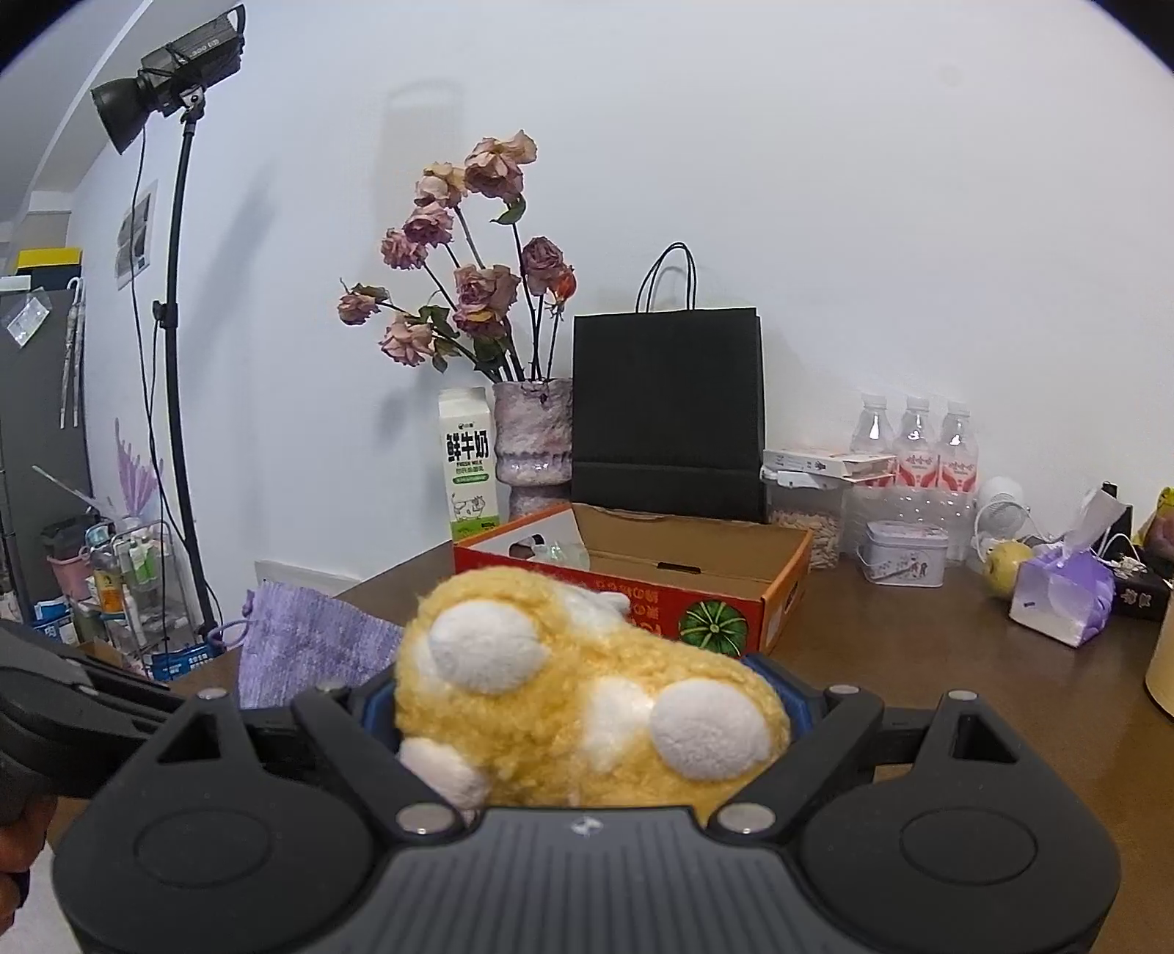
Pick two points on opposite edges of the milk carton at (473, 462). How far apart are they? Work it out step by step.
Physical size: about 6.9 cm
Edges: (444, 465), (493, 461)
Size in the image = sqrt((493 - 444)^2 + (465 - 461)^2) = 49 px
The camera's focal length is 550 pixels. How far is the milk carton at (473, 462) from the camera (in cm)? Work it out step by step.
Depth = focal length * physical size / size in the image = 550 * 6.9 / 49 = 77.4 cm
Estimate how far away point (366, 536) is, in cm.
106.8
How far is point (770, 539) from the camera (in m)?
0.60
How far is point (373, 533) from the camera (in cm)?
105.8
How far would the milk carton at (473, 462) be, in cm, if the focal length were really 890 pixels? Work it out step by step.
Depth = focal length * physical size / size in the image = 890 * 6.9 / 49 = 125.3 cm
